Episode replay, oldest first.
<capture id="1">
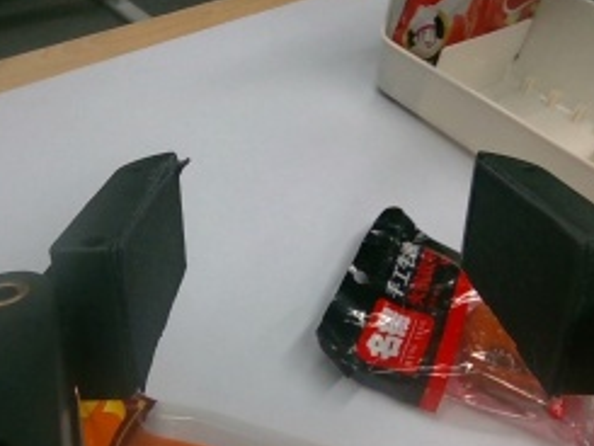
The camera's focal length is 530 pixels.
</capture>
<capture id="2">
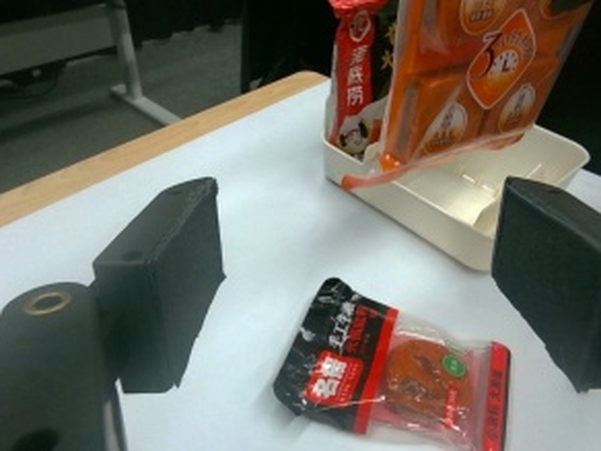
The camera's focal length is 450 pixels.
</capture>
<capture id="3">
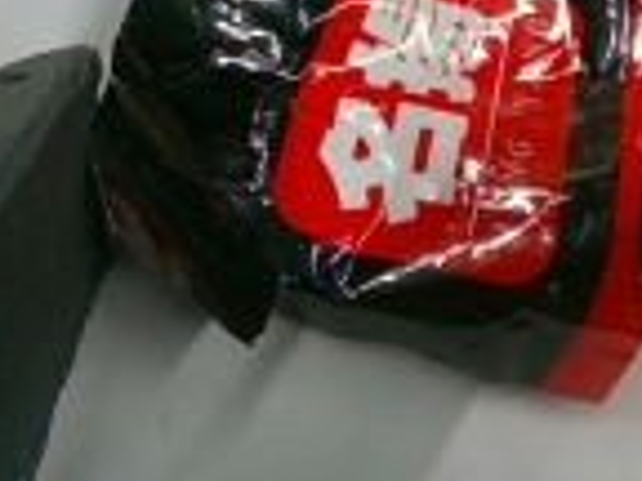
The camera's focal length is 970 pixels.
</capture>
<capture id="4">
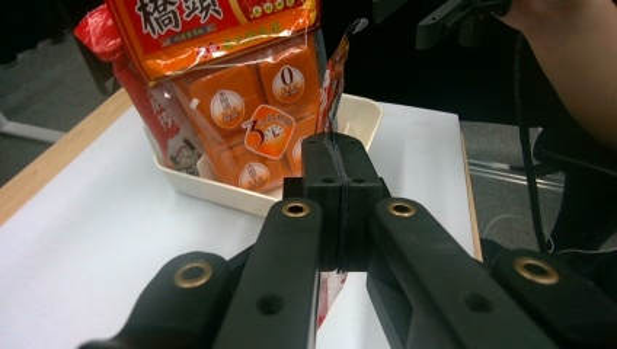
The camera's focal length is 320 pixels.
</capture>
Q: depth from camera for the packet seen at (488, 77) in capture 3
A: Roughly 11.7 centimeters
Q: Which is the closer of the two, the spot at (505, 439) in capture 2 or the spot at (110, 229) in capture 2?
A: The spot at (505, 439) in capture 2
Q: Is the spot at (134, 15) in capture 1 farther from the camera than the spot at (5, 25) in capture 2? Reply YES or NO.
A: YES
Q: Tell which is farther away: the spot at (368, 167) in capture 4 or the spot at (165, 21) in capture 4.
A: The spot at (165, 21) in capture 4
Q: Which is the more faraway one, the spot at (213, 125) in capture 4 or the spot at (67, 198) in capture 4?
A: The spot at (67, 198) in capture 4
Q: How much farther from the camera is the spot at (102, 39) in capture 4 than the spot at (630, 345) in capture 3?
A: 12.5 centimeters
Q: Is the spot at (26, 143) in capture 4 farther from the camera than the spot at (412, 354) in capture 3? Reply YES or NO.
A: YES
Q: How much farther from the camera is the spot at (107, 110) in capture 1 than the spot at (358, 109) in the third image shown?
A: 27.3 centimeters
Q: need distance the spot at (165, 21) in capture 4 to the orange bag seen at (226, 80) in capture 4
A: Roughly 6.7 centimeters
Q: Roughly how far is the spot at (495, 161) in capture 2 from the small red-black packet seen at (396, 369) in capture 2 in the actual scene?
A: Roughly 27.4 centimeters
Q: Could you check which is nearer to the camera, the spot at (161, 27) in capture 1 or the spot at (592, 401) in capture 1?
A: The spot at (592, 401) in capture 1
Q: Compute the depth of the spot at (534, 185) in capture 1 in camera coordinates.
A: Roughly 9.2 centimeters
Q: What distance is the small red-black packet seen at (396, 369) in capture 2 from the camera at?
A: Roughly 30.8 centimeters
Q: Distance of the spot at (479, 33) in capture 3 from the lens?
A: Roughly 11.9 centimeters
